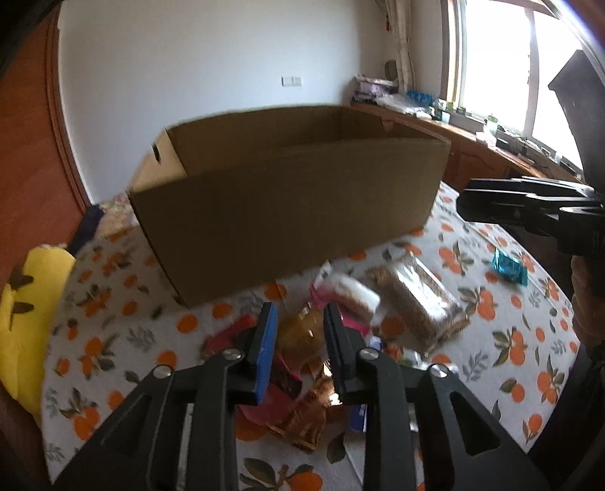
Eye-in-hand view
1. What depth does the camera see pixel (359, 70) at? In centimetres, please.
I'd estimate 166.8 centimetres.
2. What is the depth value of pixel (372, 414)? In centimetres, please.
That's 5.3 centimetres.
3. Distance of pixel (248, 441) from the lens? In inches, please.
The camera is 4.4 inches from pixel (248, 441).
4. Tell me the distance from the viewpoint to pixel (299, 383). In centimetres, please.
Roughly 12.7 centimetres from the viewpoint.
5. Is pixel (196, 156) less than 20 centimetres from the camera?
nope
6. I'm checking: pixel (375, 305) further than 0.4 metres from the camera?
nope
